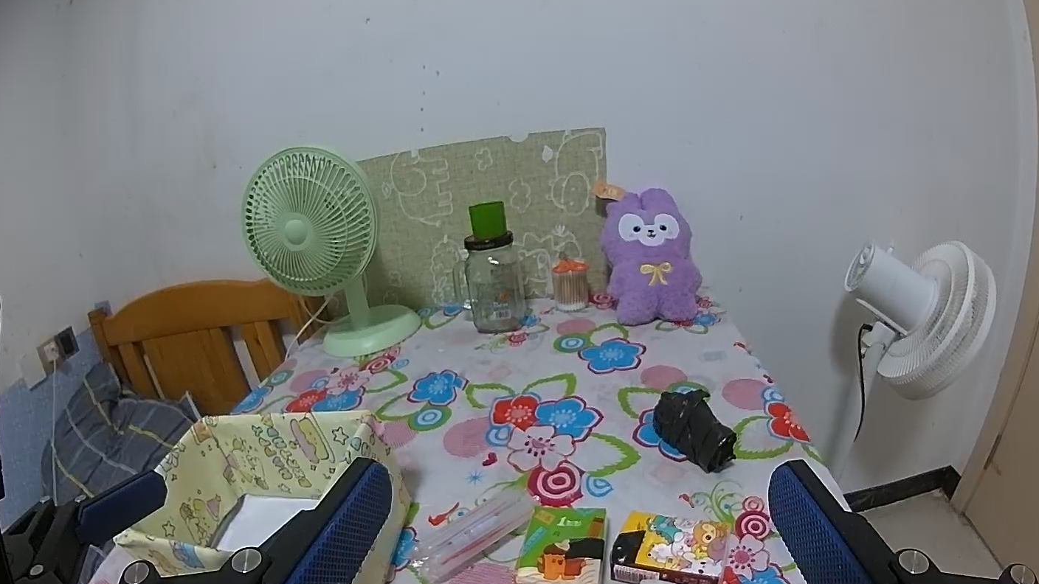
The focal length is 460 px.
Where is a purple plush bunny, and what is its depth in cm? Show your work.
Pixel: (654, 260)
Edge pixels: (608, 264), (690, 252)
Span in pixels = √((690 - 608)² + (264 - 252)²) = 83 px
Actual span ≈ 12.5 cm
Distance = focal length × actual span / span in pixels = 460 × 12.5 / 83 = 69.3 cm
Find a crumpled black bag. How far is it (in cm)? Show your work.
Pixel: (691, 426)
Edge pixels: (678, 452), (711, 409)
Span in pixels = √((711 - 678)² + (452 - 409)²) = 54 px
Actual span ≈ 4.8 cm
Distance = focal length × actual span / span in pixels = 460 × 4.8 / 54 = 40.9 cm
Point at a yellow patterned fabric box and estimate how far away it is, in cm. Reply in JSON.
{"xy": [281, 456], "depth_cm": 31.9}
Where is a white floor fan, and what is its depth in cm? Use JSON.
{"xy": [923, 315], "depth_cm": 59.6}
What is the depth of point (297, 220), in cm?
50.5
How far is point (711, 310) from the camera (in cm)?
68.6
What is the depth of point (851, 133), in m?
0.670
